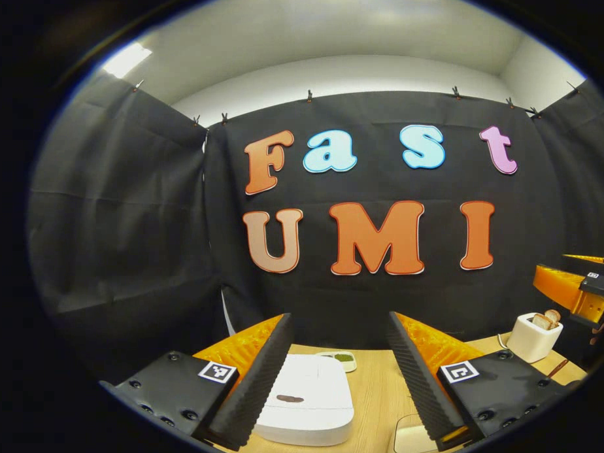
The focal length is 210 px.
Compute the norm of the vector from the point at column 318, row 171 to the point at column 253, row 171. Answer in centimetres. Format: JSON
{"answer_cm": 38.0}
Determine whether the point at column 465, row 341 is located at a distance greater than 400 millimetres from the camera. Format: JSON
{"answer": true}
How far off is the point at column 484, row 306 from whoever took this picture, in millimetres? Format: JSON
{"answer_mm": 553}
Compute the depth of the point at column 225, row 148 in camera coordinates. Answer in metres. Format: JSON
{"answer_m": 1.193}
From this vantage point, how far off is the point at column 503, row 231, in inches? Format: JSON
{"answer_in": 21.4}
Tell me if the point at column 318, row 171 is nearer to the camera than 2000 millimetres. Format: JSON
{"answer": true}
